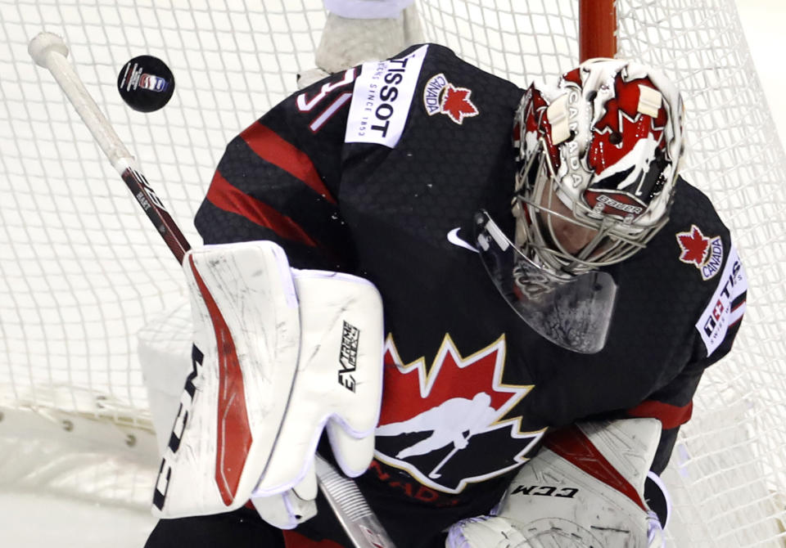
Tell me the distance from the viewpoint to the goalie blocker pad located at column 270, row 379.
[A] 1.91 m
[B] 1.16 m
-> [A] 1.91 m
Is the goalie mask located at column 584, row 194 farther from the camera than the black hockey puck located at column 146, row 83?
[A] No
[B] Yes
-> [A] No
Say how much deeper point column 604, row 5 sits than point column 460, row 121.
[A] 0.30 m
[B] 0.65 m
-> [A] 0.30 m
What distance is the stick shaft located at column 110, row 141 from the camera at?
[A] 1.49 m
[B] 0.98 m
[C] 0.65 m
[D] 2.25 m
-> [D] 2.25 m
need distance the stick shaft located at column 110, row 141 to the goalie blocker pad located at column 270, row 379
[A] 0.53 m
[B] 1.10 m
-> [A] 0.53 m
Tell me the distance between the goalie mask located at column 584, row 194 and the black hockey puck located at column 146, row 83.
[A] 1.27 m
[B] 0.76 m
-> [B] 0.76 m
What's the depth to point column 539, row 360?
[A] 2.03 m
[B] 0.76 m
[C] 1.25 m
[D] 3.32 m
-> [A] 2.03 m
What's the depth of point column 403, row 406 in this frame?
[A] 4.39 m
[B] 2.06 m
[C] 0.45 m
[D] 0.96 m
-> [B] 2.06 m
